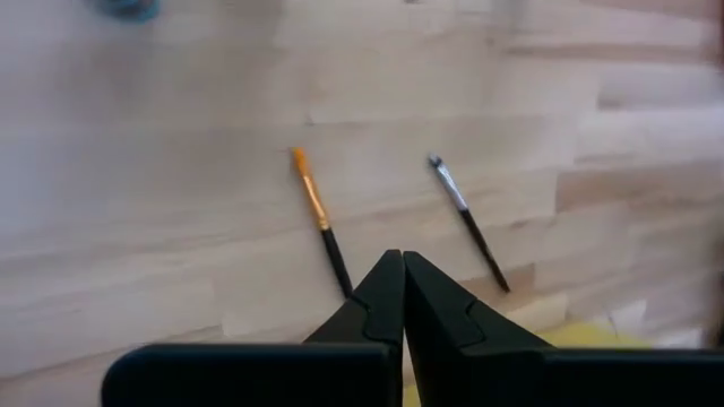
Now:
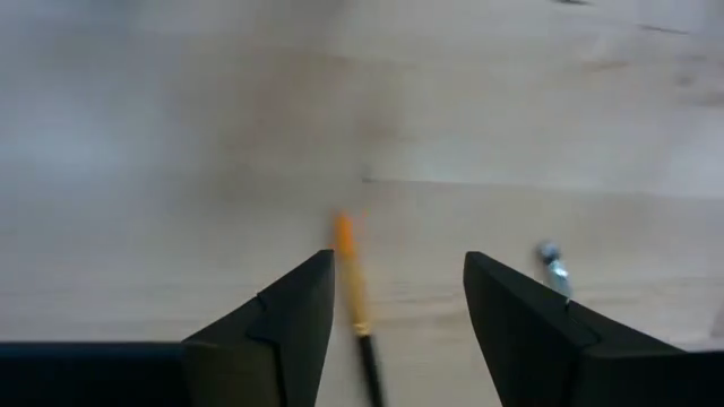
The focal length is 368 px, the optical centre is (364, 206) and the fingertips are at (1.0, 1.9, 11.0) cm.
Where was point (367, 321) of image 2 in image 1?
[326, 220]
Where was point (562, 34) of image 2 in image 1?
[410, 21]
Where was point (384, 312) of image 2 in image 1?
[336, 213]
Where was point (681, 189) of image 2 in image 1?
[505, 111]
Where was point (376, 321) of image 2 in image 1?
[332, 220]
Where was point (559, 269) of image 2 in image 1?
[443, 170]
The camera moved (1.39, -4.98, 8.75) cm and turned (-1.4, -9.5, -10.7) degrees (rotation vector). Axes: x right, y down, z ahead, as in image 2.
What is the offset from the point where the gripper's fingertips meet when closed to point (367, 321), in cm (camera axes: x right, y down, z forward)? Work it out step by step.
In image 1: (326, 220)
Lens distortion: small
Without the rotation = (326, 220) rotated by (1.4, 9.5, 10.7) degrees = (386, 209)
Parallax in y = 209 - 321 = -112 px
Pixels from centre = 209 - 206 = 3 px
Depth = (focal length * move down - pixels from centre * move ahead) / parallax = (368 * (-4.98) - 3 * 8.75) / (-112) = (-1832.64 - 26.25) / (-112) = -1858.89 / (-112) = 16.6 cm
Right of the camera = (x - centre x) * depth / focal length = (367 - 364) * 16.6 / 368 = 0.1 cm
Down from the camera = (y - centre y) * depth / focal length = (321 - 206) * 16.6 / 368 = 5.2 cm
Offset = (right, down, depth) - fingertips = (0.1, 5.2, 16.6) - (1.0, 1.9, 11.0) = (-0.9, 3.3, 5.6) cm
Between the fingers? no
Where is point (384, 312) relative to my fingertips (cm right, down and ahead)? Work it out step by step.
In image 1: (336, 213)
Lens distortion: small
Without the rotation = (336, 213) rotated by (1.4, 9.5, 10.7) degrees = (397, 204)
Parallax in y = 204 - 312 = -108 px
Pixels from centre = 204 - 206 = -2 px
Depth = (focal length * move down - pixels from centre * move ahead) / parallax = (368 * (-4.98) - (-2) * 8.75) / (-108) = (-1832.64 - (-17.5)) / (-108) = -1815.14 / (-108) = 16.8 cm
Right of the camera = (x - centre x) * depth / focal length = (384 - 364) * 16.8 / 368 = 0.9 cm
Down from the camera = (y - centre y) * depth / focal length = (312 - 206) * 16.8 / 368 = 4.8 cm
Offset = (right, down, depth) - fingertips = (0.9, 4.8, 16.8) - (1.0, 1.9, 11.0) = (-0.1, 2.9, 5.8) cm
Between the fingers? no
